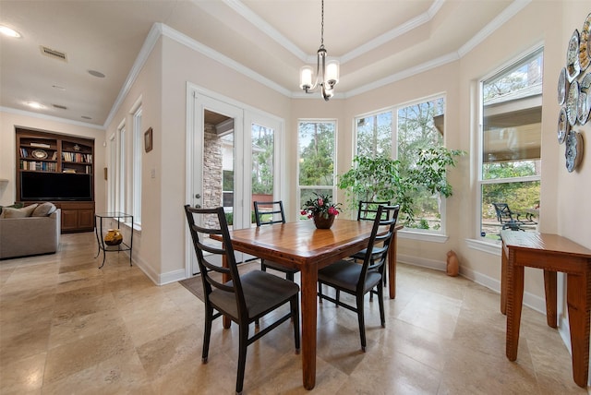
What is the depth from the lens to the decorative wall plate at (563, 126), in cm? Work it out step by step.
Edge pixels: (564, 107), (563, 143)
Real size across the line of sight ≈ 28.1 cm
Size in the image = √((564 − 563)² + (143 − 107)²) = 36 px
Focal length ≈ 220 px
Distance = focal length × real size ÷ size in the image = 220 × 28.1 ÷ 36 = 171.7 cm
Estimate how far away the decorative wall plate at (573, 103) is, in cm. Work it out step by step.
Edge pixels: (575, 80), (571, 126)
Real size across the line of sight ≈ 33.3 cm
Size in the image = √((575 − 571)² + (126 − 80)²) = 46 px
Distance = focal length × real size ÷ size in the image = 220 × 33.3 ÷ 46 = 159.3 cm
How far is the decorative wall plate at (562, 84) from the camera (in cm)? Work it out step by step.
Edge pixels: (563, 68), (563, 104)
Real size across the line of sight ≈ 29.1 cm
Size in the image = 104 − 68 = 36 px
Distance = focal length × real size ÷ size in the image = 220 × 29.1 ÷ 36 = 177.8 cm
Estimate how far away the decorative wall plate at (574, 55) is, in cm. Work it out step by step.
Edge pixels: (574, 30), (573, 80)
Real size across the line of sight ≈ 35.8 cm
Size in the image = √((574 − 573)² + (80 − 30)²) = 50 px
Distance = focal length × real size ÷ size in the image = 220 × 35.8 ÷ 50 = 157.5 cm
